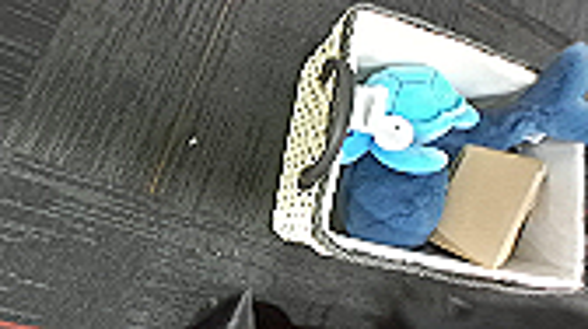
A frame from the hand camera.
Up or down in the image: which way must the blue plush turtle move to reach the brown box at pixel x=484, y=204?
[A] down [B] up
A
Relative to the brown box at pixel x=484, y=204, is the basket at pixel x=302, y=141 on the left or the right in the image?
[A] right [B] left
B
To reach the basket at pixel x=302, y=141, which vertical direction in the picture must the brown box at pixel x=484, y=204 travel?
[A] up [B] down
A
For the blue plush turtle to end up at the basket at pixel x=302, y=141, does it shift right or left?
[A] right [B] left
B
